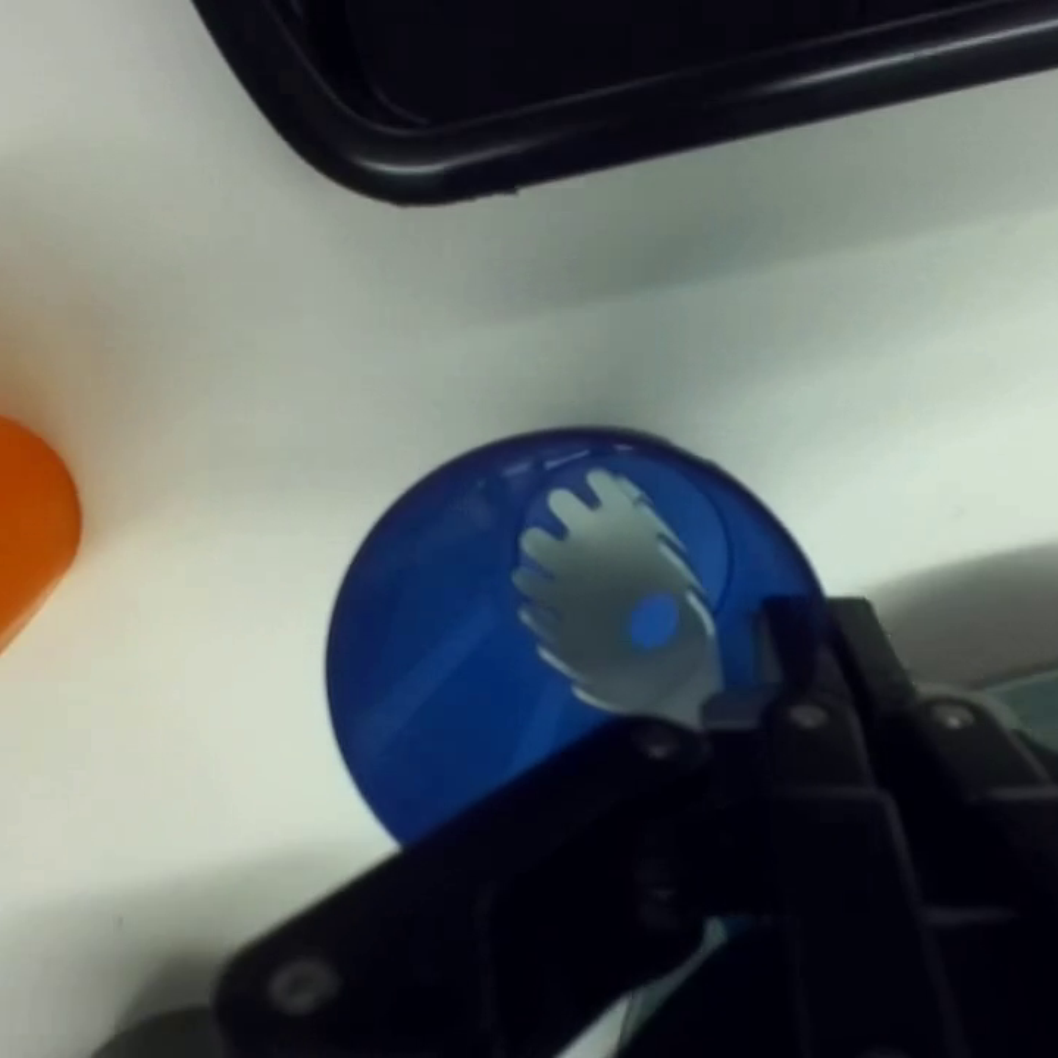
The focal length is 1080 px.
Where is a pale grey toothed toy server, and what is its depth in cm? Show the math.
Pixel: (601, 617)
Edges: (537, 650), (691, 570)
Span in the image = √((691 - 537)² + (650 - 570)²) = 174 px
Real span ≈ 3.2 cm
Distance from the camera = focal length × real span / span in the image = 1080 × 3.2 / 174 = 19.9 cm
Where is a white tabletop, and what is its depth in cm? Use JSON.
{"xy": [197, 634], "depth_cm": 27.3}
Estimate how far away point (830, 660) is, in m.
0.145
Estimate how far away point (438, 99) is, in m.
0.234
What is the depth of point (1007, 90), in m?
0.227
